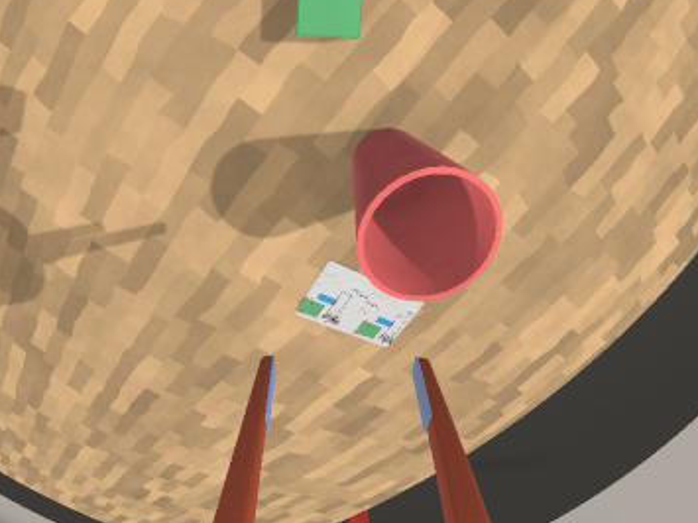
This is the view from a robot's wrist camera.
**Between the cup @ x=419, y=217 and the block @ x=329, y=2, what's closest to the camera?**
the block

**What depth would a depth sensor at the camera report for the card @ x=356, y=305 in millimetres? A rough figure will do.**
310 mm

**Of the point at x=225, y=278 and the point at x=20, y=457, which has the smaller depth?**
the point at x=225, y=278

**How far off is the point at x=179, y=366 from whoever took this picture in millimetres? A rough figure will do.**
331 mm

